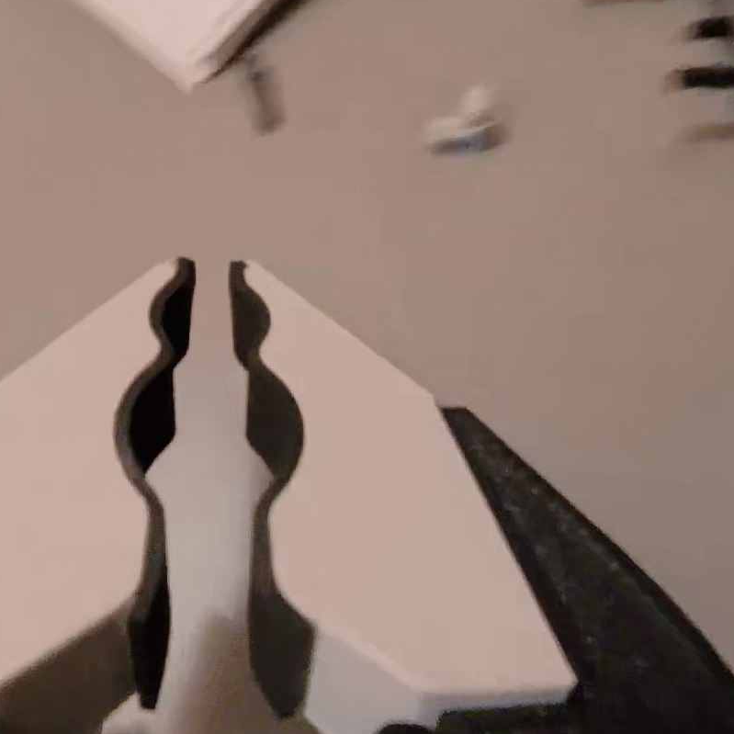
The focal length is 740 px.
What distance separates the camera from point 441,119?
0.202m

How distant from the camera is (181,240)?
0.654ft

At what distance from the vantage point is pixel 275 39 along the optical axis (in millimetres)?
223

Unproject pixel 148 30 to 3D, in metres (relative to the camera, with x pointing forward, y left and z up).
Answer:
(0.226, 0.072, 0.110)

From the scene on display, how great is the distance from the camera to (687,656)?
7.5 cm

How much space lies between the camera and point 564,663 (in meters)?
0.073

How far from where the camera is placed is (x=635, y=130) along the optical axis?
20.2 cm

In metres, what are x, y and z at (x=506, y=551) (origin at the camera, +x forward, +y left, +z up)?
(0.082, -0.013, -0.019)

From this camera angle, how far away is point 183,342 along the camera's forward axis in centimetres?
12.3

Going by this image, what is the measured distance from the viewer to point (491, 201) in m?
0.198

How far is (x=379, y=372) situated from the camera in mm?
106
